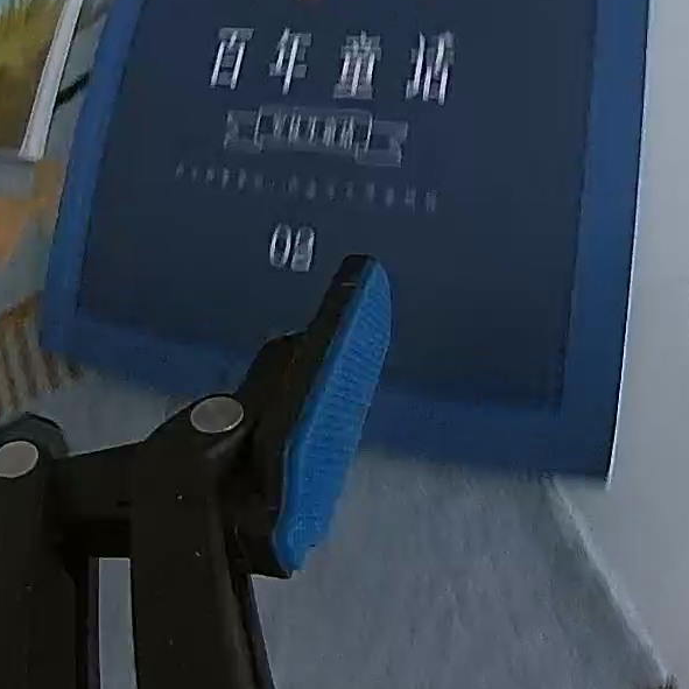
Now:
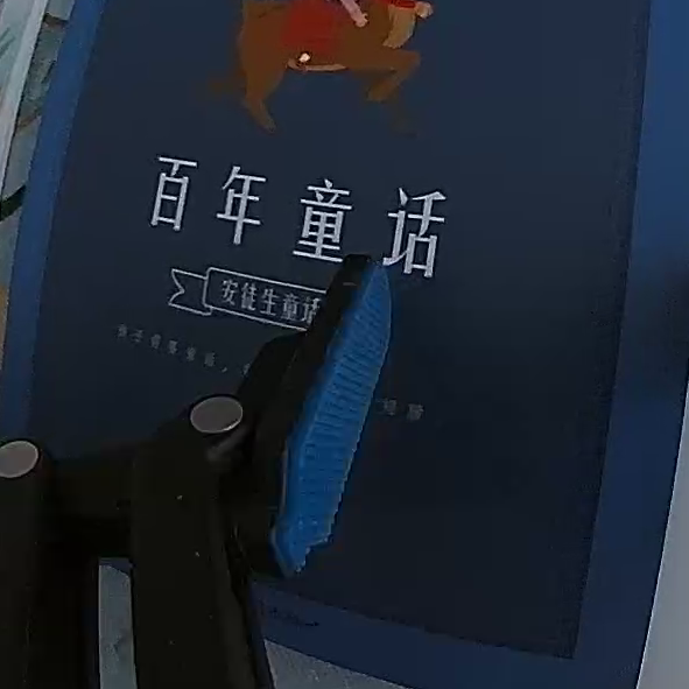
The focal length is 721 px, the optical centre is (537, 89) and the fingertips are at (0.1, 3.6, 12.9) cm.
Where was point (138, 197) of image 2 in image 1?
[199, 65]
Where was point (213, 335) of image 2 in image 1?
[264, 162]
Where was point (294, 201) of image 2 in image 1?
[335, 53]
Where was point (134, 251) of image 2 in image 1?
[194, 110]
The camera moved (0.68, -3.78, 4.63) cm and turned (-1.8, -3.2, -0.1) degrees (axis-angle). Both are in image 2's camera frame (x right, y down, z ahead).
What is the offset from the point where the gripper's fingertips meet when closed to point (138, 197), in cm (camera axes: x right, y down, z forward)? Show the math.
In image 1: (199, 65)
Lens distortion: too large to triangulate
Estimated depth ≈ 14.5 cm
Right of the camera ≈ -9.1 cm
Down from the camera ≈ 2.5 cm
Offset = (right, down, depth) − fingertips = (-9.1, 2.5, 14.5) − (0.1, 3.6, 12.9) = (-9.2, -1.1, 1.6) cm
Between the fingers? no
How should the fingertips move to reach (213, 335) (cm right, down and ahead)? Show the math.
In image 1: (264, 162)
Lens distortion: too large to triangulate
Estimated depth ≈ 13.2 cm
Right of the camera ≈ -6.7 cm
Down from the camera ≈ 5.1 cm
Offset = (right, down, depth) − fingertips = (-6.7, 5.1, 13.2) − (0.1, 3.6, 12.9) = (-6.8, 1.5, 0.3) cm
Between the fingers? no
